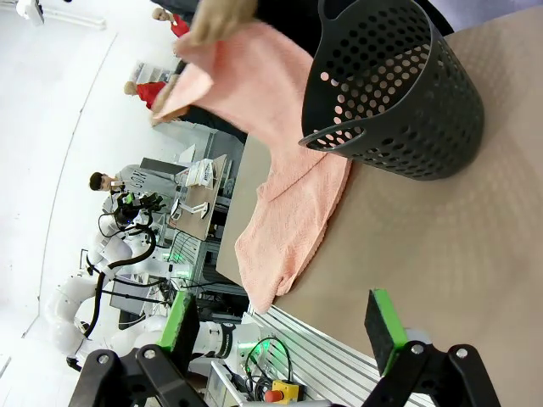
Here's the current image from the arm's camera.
**What's the depth of pixel <199, 231> in this frame, in cm?**
Approximately 210.2 centimeters

**What's the depth of pixel <335, 247> in this frame, in cm?**
Approximately 61.0 centimeters

**What's the depth of pixel <94, 161> in this frame, in cm?**
Approximately 357.1 centimeters

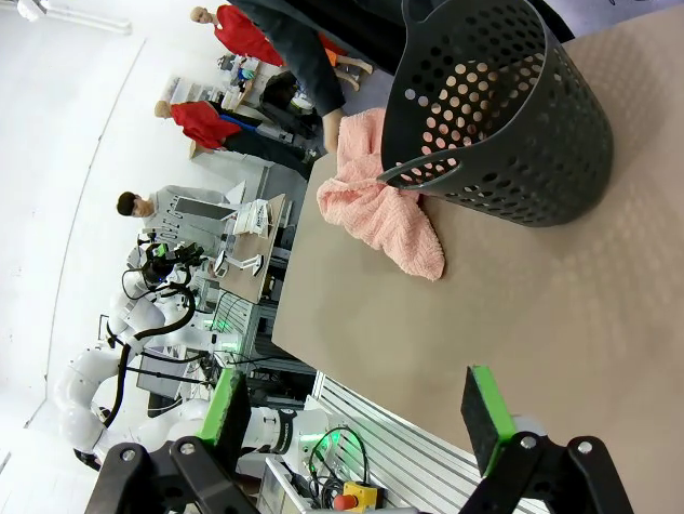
**What's the depth of pixel <28, 134> in this frame, in cm?**
Approximately 301.7 centimeters

**What's the depth of pixel <128, 111> in this frame, in cm?**
Approximately 357.6 centimeters

**What's the depth of pixel <41, 73> in this frame, in cm?**
Approximately 301.6 centimeters

